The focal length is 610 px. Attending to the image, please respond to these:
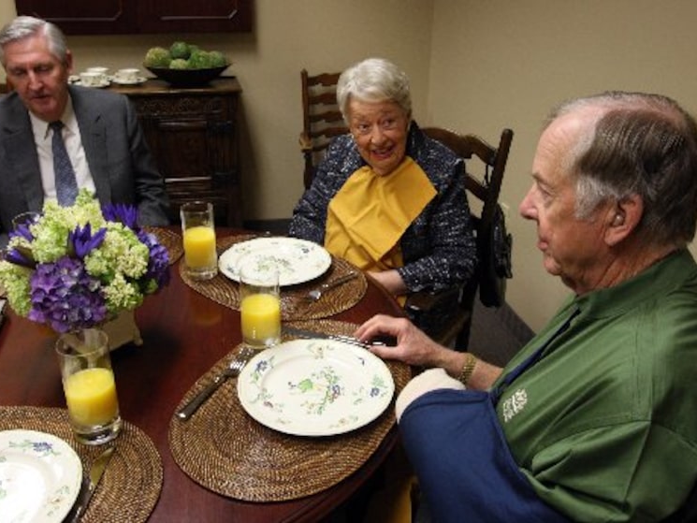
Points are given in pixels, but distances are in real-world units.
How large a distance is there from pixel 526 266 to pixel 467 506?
2045 millimetres

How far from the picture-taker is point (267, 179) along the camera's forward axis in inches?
155

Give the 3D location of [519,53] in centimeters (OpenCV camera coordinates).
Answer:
(77, -94, 278)

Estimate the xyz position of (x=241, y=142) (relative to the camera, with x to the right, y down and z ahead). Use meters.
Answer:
(-0.67, -0.74, 3.80)

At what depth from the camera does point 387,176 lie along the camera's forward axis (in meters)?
1.96

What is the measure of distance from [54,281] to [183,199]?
8.07ft

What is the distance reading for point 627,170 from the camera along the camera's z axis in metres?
0.88

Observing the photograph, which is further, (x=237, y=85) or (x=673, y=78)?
(x=237, y=85)

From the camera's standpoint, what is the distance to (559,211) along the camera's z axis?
3.22 ft

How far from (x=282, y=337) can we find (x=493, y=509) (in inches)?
22.7

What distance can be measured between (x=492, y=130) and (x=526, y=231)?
1.84 ft

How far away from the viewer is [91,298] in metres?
1.07

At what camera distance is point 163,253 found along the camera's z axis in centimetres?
122

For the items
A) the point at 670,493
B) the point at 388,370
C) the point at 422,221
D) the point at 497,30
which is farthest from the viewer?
the point at 497,30

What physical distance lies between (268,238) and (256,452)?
89 cm

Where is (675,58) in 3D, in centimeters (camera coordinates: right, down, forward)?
(101, -63, 191)

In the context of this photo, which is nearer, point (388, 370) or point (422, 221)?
point (388, 370)

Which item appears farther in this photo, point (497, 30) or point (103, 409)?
point (497, 30)

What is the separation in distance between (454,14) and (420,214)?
203 cm

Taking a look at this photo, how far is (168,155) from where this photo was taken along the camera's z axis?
3.30 metres

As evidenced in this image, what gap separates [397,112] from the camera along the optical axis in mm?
1839

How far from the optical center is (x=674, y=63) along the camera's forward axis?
1.92 m

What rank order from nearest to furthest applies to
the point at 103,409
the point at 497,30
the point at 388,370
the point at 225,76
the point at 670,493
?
the point at 670,493 < the point at 103,409 < the point at 388,370 < the point at 497,30 < the point at 225,76
